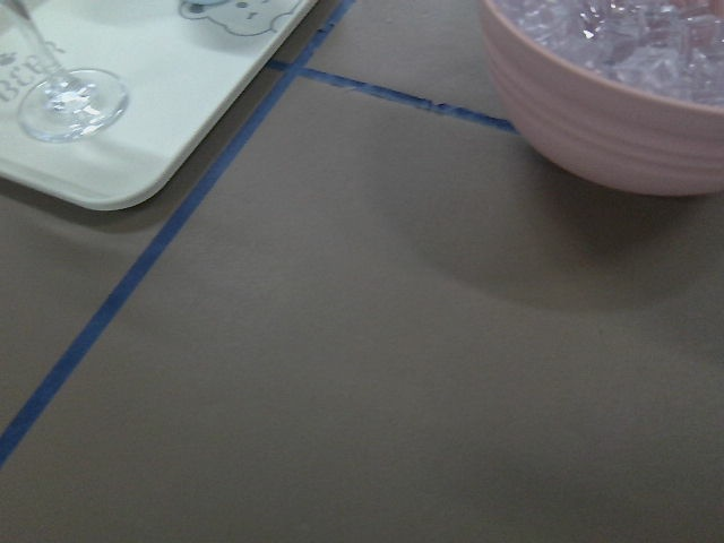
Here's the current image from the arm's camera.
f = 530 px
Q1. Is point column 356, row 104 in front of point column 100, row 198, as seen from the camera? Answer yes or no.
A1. no

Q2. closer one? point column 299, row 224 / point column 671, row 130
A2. point column 671, row 130

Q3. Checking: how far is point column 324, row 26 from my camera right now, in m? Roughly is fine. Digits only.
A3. 0.40

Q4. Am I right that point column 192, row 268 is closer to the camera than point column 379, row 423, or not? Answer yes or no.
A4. no

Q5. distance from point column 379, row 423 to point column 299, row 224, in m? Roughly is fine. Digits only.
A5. 0.12

